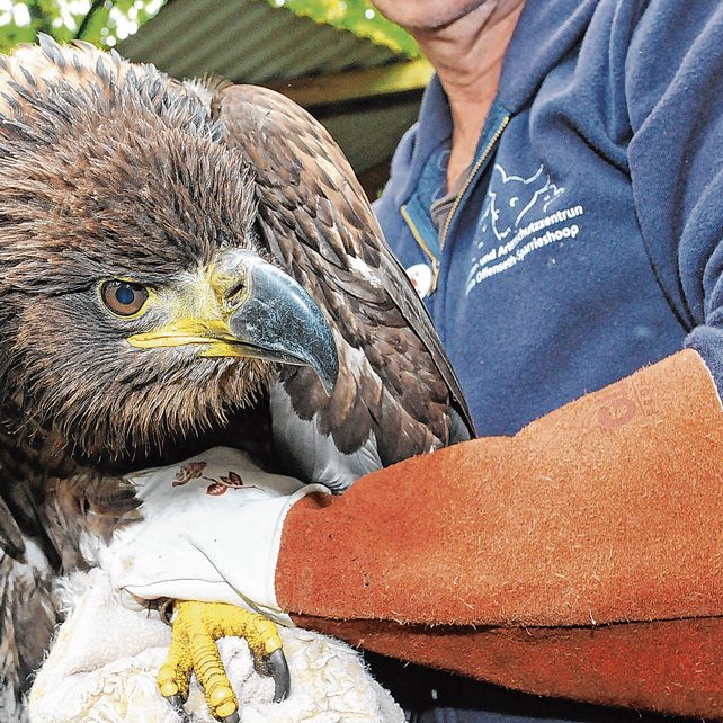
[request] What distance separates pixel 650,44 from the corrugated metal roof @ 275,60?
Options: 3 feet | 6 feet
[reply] 6 feet
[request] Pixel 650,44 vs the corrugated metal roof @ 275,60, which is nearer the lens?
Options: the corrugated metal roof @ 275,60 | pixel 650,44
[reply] pixel 650,44
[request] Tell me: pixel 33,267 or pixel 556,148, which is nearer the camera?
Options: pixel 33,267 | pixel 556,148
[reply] pixel 33,267
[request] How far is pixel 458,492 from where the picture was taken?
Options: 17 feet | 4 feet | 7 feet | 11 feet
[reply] 4 feet
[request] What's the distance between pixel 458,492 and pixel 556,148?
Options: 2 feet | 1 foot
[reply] 2 feet
